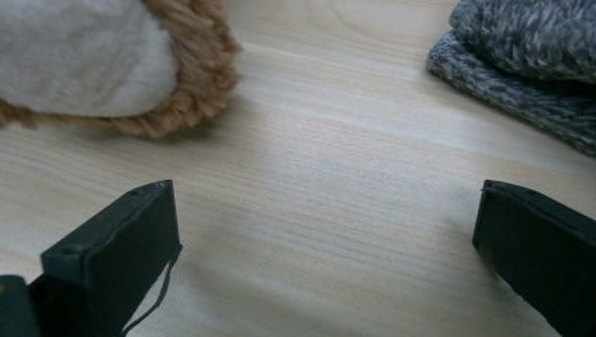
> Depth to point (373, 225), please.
around 0.103 m
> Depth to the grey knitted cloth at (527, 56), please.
around 0.099 m
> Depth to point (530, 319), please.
around 0.087 m
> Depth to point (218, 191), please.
around 0.113 m
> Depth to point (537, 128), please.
around 0.114 m
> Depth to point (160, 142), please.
around 0.124 m
